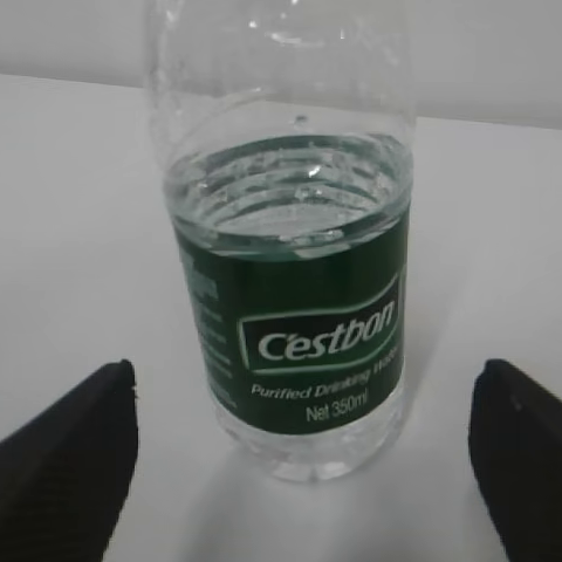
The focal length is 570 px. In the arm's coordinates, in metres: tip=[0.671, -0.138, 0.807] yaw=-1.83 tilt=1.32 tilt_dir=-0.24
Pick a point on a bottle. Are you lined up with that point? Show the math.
Bottle: pixel (290, 294)
Going straight down, the gripper lands at: (308, 509)
Gap right in the picture ≈ -0.001 m
Gap up in the picture ≈ 0.011 m
Picture right, in the arm's axes = (cos(yaw), sin(yaw)) = (cos(-1.83), sin(-1.83)) = (-0.256, -0.967)
Picture up, in the arm's axes = (-sin(yaw), cos(yaw)) = (0.967, -0.256)
Move = gap right · picture right + gap up · picture up = -0.001 · (-0.256, -0.967) + 0.011 · (0.967, -0.256) = (0.011, -0.002) m
Target = tip + move = (0.671, -0.138) + (0.011, -0.002) = (0.682, -0.140) m
Distance to move = √(0.011² + (-0.002)²) = 0.011 m
Lined up (within 0.02 m)? 0.011 < 0.02, so yes
